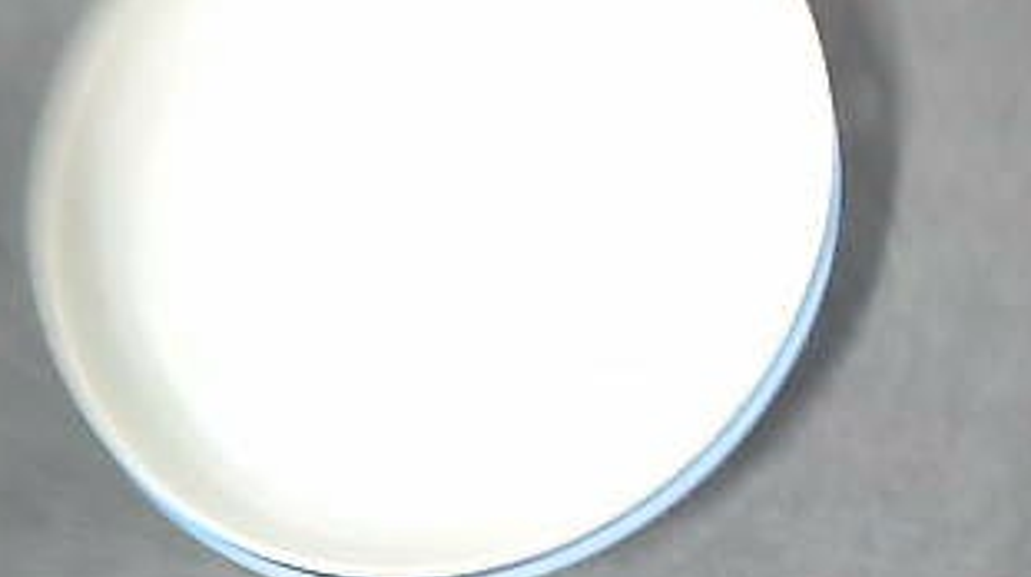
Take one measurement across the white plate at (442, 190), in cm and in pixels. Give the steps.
Actual size ≈ 20.5 cm
Edges: (43, 324), (823, 64)
Size in pixels = sqrt((823 - 43)^2 + (324 - 64)^2) = 822 px
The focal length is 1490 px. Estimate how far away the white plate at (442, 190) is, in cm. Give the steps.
Depth = focal length * actual size / size in pixels = 1490 * 20.5 / 822 = 37.2 cm
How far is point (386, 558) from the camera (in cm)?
35.4
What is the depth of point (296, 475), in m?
0.37
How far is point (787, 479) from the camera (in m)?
0.36
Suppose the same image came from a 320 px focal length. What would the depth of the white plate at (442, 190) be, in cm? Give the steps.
Depth = focal length * actual size / size in pixels = 320 * 20.5 / 822 = 8.0 cm
